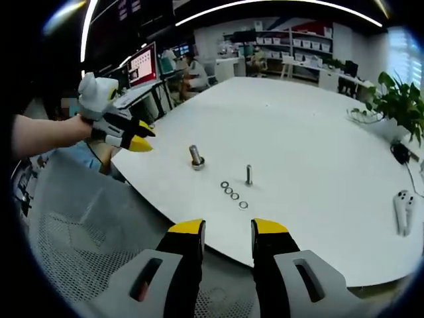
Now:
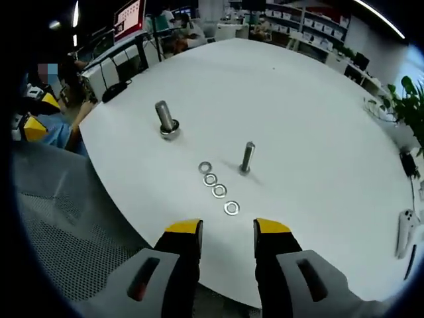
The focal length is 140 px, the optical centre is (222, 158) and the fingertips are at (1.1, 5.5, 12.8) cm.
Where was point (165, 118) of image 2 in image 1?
[196, 156]
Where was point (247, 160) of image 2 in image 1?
[249, 177]
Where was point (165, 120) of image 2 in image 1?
[195, 157]
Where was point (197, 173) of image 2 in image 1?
[220, 189]
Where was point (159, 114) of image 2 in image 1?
[192, 154]
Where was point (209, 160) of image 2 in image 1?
[226, 180]
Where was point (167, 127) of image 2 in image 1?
[197, 162]
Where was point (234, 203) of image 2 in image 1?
[245, 202]
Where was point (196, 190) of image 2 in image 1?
[220, 198]
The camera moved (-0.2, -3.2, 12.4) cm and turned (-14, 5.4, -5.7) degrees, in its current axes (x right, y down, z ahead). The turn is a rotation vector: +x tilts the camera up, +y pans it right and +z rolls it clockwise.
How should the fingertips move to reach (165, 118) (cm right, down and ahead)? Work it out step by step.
Match in image 1: (196, 156)
Lens distortion: too large to triangulate
Depth by eye ≈ 19.9 cm
Right of the camera ≈ -8.8 cm
Down from the camera ≈ -6.2 cm
Offset = (right, down, depth) − fingertips = (-8.8, -6.2, 19.9) − (1.1, 5.5, 12.8) = (-9.9, -11.7, 7.1) cm
Would closing now pinch that exact spot? no
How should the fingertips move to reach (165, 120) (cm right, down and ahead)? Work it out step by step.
Match in image 1: (195, 157)
Lens distortion: too large to triangulate
Depth by eye ≈ 20.1 cm
Right of the camera ≈ -8.9 cm
Down from the camera ≈ -5.9 cm
Offset = (right, down, depth) − fingertips = (-8.9, -5.9, 20.1) − (1.1, 5.5, 12.8) = (-10.0, -11.4, 7.3) cm
Would closing now pinch that exact spot? no
